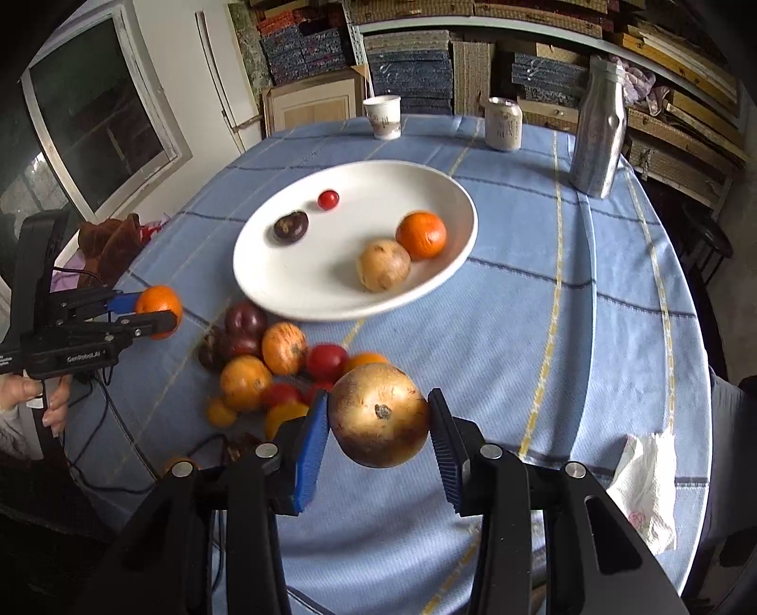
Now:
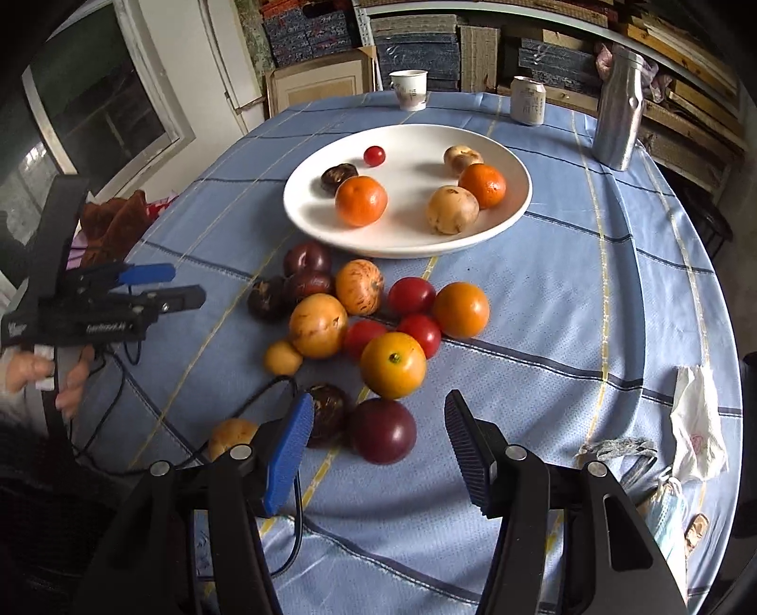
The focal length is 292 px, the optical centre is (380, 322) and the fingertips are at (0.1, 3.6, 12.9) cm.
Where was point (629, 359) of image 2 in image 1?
[560, 431]
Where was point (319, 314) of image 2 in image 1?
[241, 376]
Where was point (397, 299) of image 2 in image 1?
[312, 364]
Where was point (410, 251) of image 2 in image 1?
[332, 314]
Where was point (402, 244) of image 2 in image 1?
[327, 306]
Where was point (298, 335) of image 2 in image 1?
[225, 394]
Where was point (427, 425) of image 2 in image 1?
[329, 481]
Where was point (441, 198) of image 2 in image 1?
[368, 256]
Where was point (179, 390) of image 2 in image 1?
[148, 422]
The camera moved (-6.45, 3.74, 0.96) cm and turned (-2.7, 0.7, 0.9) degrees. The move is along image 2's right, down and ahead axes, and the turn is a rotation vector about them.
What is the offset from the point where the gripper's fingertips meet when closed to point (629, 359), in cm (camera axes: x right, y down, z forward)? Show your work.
Same point in image 1: (560, 431)
Lens distortion: too large to triangulate
Depth by eye ≈ 16.1 cm
Right of the camera ≈ 19.1 cm
Down from the camera ≈ 2.8 cm
Offset = (right, down, depth) - fingertips = (19.1, 2.8, 16.1) - (0.1, 3.6, 12.9) = (19.0, -0.8, 3.2) cm
Would the fingertips close on that exact spot? no
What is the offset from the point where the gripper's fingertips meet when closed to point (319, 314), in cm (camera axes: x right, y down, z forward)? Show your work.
Same point in image 1: (241, 376)
Lens distortion: too large to triangulate
Depth by eye ≈ 18.3 cm
Right of the camera = (x - centre x) × depth / focal length = (319 - 380) × 18.3 / 292 = -3.8 cm
Down from the camera = (y - centre y) × depth / focal length = (314 - 322) × 18.3 / 292 = -0.5 cm
Offset = (right, down, depth) - fingertips = (-3.8, -0.5, 18.3) - (0.1, 3.6, 12.9) = (-3.9, -4.1, 5.4) cm
Would the fingertips close on that exact spot? no
